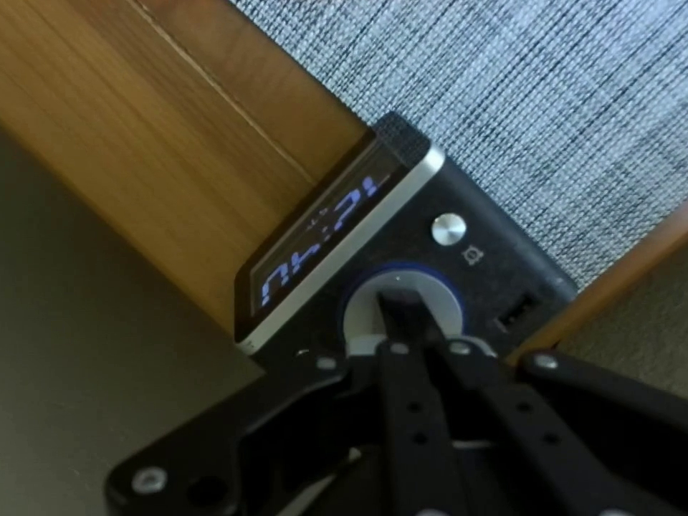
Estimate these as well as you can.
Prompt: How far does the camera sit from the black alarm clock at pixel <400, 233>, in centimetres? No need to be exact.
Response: 17 cm or so.

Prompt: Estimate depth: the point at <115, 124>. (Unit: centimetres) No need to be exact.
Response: That's 22 cm.

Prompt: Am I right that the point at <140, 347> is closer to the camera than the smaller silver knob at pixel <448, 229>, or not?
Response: No.

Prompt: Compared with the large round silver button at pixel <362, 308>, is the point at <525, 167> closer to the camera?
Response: No.

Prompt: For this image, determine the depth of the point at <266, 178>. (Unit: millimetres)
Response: The depth is 230 mm.

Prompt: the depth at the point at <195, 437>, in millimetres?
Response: It's roughly 94 mm from the lens.

